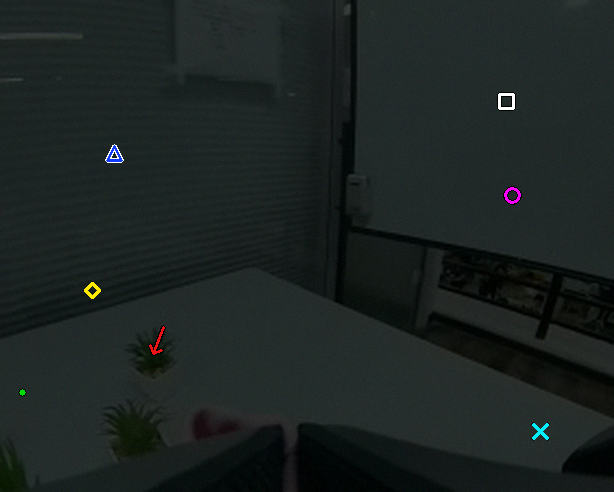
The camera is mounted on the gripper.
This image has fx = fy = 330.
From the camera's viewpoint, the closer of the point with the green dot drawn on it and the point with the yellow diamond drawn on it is the point with the green dot drawn on it.
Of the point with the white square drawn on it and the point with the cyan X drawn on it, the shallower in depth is the point with the cyan X drawn on it.
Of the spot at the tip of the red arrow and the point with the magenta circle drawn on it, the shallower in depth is the spot at the tip of the red arrow.
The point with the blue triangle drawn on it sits 65 centimeters from the camera.
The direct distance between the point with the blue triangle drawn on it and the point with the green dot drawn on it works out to 51 centimeters.
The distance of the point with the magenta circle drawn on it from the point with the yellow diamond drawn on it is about 100 centimeters.
